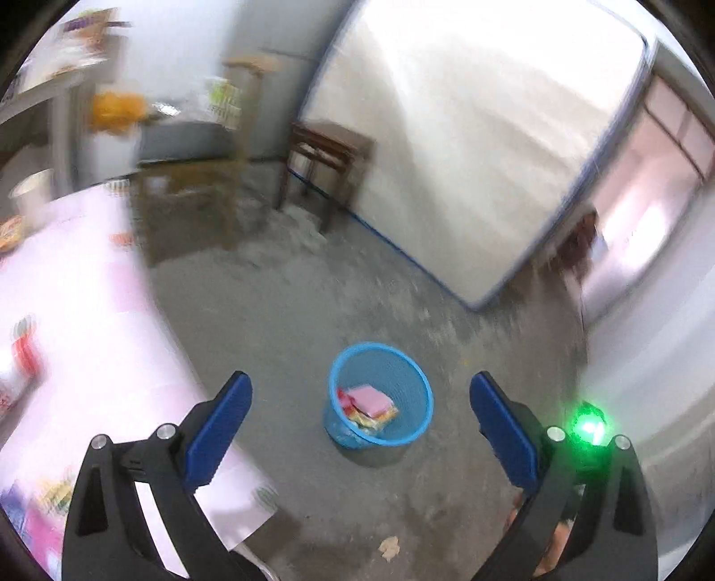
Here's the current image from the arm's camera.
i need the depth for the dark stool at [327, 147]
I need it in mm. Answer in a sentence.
The dark stool at [327, 147] appears at a camera distance of 969 mm.
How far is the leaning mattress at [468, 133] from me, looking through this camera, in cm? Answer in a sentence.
From the viewpoint of this photo, the leaning mattress at [468, 133] is 95.0 cm away.
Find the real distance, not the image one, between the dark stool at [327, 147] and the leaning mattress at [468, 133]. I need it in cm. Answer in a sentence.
Taking depth into account, the dark stool at [327, 147] and the leaning mattress at [468, 133] are 60.3 cm apart.
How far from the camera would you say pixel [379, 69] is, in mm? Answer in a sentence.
In this image, the depth of pixel [379, 69] is roughly 1000 mm.
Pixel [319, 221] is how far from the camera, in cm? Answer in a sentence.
Seen from the camera, pixel [319, 221] lies at a depth of 130.4 cm.
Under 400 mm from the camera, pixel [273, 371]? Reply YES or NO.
NO
